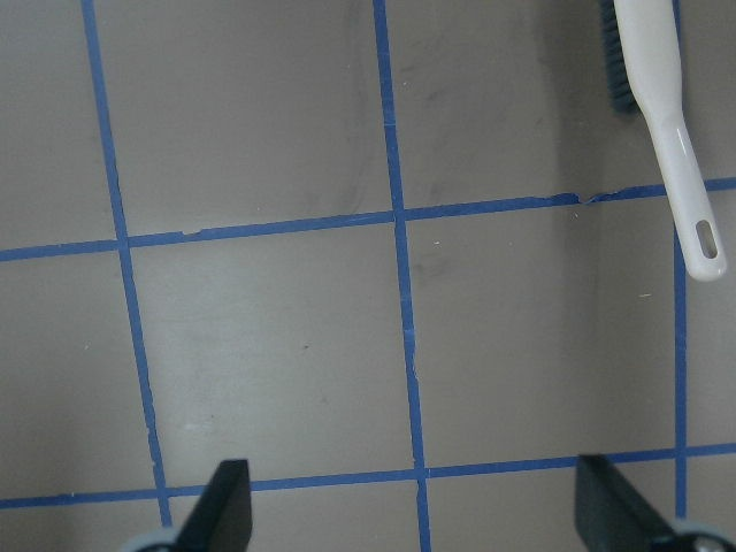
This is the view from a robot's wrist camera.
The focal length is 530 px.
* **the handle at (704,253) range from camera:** 37 cm
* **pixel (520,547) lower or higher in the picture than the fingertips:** Lower
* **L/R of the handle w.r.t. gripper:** Right
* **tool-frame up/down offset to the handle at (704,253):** 5 cm up
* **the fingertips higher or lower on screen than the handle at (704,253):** Lower
